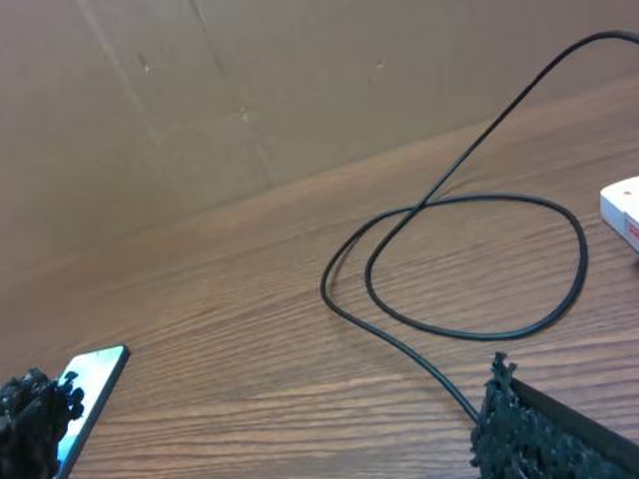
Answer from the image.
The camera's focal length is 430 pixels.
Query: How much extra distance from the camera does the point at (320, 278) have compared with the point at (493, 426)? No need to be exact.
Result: 33 cm
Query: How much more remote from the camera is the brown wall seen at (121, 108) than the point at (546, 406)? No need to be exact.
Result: 51 cm
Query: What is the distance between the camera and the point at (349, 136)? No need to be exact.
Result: 61 cm
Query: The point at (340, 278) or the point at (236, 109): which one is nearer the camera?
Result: The point at (340, 278)
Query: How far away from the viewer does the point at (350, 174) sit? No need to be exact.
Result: 59 cm
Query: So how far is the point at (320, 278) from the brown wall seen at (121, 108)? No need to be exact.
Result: 40 cm
